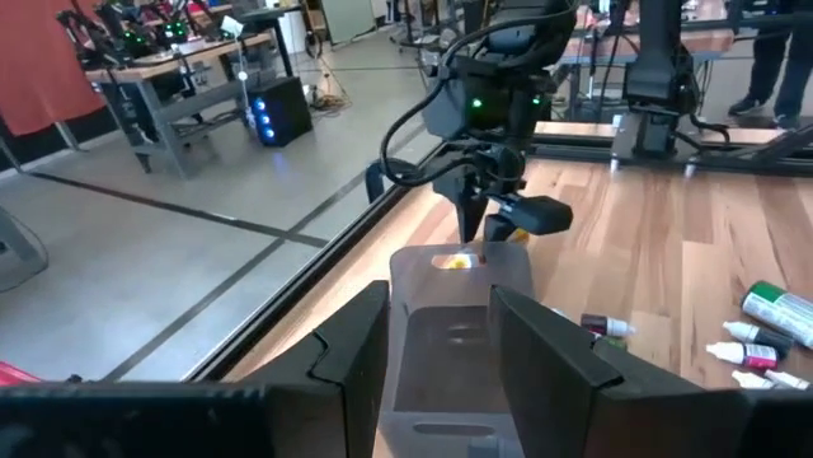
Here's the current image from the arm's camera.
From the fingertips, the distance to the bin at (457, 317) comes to 353 mm.
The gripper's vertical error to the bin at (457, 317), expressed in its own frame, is 187 mm down.
